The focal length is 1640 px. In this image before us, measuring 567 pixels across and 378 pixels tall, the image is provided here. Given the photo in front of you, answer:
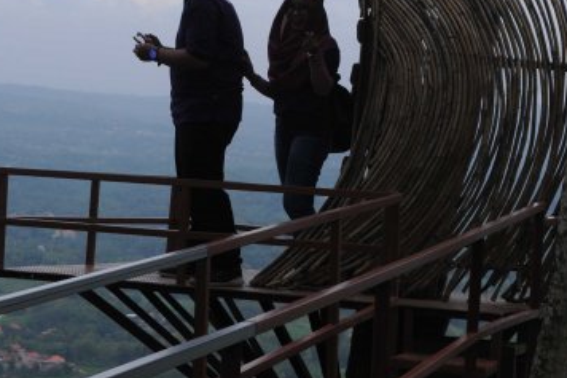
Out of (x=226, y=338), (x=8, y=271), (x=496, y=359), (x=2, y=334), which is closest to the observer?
(x=226, y=338)

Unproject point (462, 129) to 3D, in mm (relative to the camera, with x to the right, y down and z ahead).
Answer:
(848, -279, 7756)

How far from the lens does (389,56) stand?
26.5 feet

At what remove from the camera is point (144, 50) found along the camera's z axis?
7716mm

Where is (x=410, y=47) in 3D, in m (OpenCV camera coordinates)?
(0.62, -0.69, 8.00)

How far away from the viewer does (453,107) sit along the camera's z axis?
7811mm

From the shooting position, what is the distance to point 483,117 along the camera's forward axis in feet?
25.4

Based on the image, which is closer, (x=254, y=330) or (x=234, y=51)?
(x=254, y=330)

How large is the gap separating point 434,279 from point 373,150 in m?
0.69

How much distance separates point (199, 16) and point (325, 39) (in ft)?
2.81

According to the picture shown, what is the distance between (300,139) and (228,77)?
2.30ft

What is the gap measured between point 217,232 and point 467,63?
1.47 m

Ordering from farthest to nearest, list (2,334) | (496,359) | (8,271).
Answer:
(2,334)
(8,271)
(496,359)

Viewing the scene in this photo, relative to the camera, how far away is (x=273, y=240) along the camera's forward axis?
21.1ft

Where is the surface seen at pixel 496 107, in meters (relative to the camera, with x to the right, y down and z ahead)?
(1.01, -0.38, 7.76)

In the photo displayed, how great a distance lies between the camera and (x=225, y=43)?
7.77 meters

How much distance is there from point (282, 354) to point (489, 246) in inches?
127

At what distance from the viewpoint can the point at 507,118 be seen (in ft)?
25.4

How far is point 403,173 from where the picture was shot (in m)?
7.84

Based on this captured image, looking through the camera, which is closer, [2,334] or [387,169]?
[387,169]

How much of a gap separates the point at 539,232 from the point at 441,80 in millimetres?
912

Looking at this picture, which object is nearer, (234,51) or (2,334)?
(234,51)

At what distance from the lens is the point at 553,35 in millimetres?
7804
